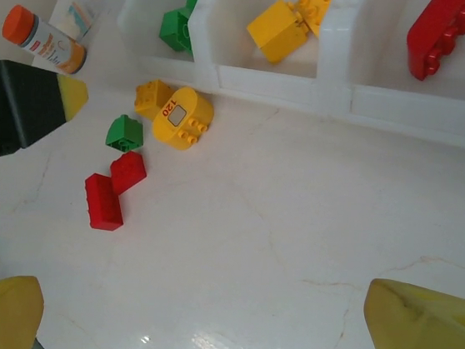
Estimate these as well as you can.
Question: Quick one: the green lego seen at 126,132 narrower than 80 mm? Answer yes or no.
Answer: yes

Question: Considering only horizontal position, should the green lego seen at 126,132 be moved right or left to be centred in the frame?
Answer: right

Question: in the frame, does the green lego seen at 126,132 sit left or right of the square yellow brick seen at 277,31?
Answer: left

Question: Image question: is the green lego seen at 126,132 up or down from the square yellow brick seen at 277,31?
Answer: down

